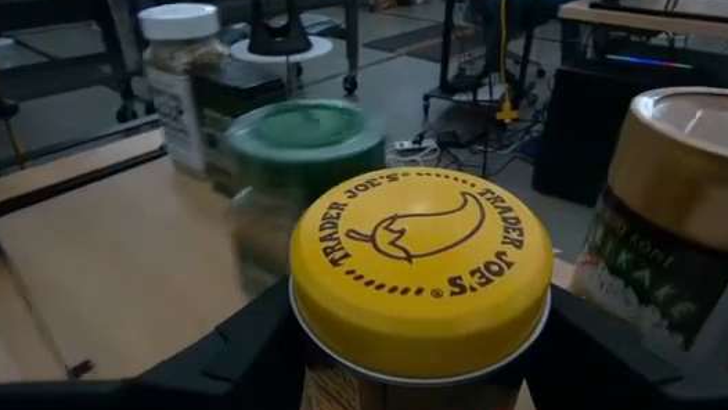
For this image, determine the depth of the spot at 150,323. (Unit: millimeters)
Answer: 194 mm
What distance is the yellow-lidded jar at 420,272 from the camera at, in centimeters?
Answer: 7.2 cm
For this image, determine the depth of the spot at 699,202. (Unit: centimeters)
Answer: 11.1 cm
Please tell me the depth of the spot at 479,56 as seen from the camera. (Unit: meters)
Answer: 3.014 m
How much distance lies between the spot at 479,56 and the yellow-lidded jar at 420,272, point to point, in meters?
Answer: 3.200 m
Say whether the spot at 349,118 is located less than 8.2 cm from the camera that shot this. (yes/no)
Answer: no
